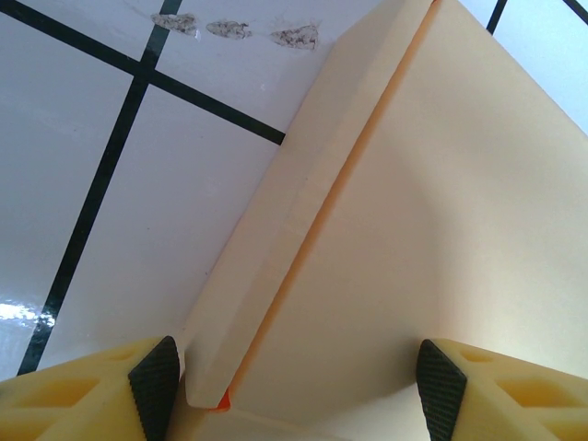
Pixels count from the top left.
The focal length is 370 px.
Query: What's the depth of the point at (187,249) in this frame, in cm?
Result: approximately 10.7 centimeters
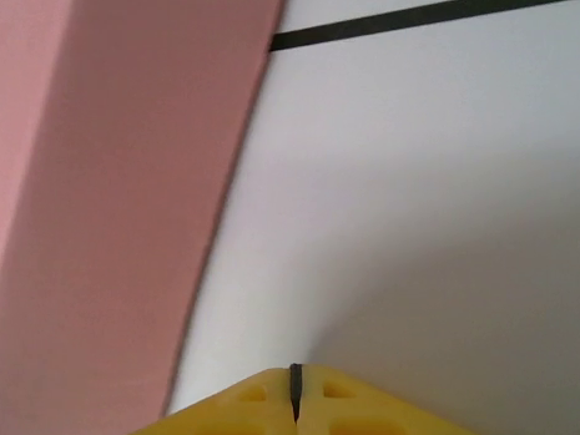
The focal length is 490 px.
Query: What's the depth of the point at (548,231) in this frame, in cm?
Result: approximately 7.9 centimeters
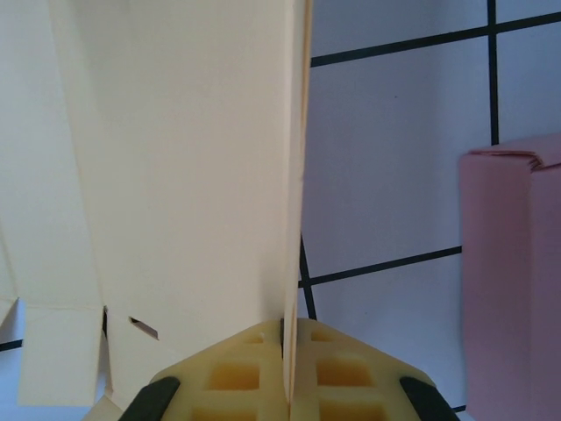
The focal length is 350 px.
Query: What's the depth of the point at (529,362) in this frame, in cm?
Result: approximately 14.5 centimeters
